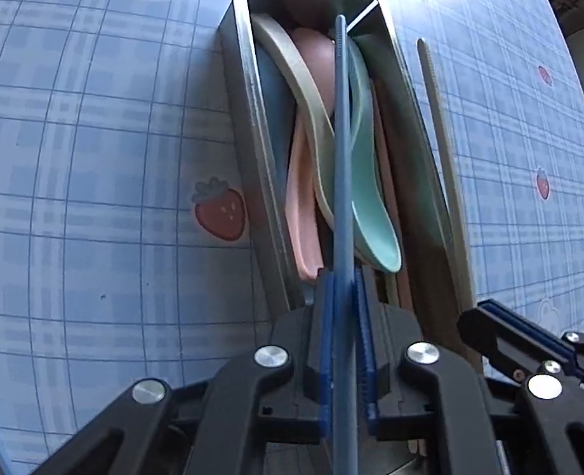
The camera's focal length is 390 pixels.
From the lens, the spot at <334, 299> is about 4.3 inches away.
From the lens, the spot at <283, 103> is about 7.0 inches away.
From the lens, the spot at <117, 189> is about 6.3 inches away.
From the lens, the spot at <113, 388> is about 5.8 inches away.
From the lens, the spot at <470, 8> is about 12.1 inches away.
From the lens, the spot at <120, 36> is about 6.5 inches away.
